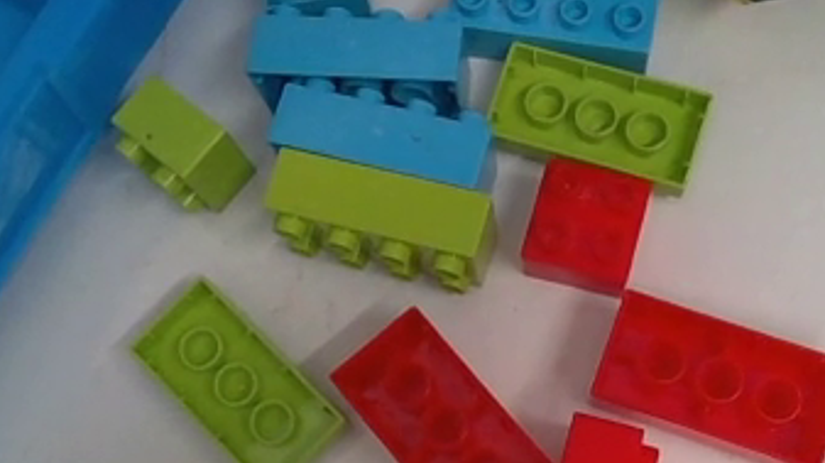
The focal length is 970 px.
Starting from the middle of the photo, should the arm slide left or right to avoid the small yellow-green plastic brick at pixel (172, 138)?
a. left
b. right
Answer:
b. right
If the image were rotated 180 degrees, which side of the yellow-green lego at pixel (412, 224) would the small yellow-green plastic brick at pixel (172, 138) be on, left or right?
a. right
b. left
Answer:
a. right
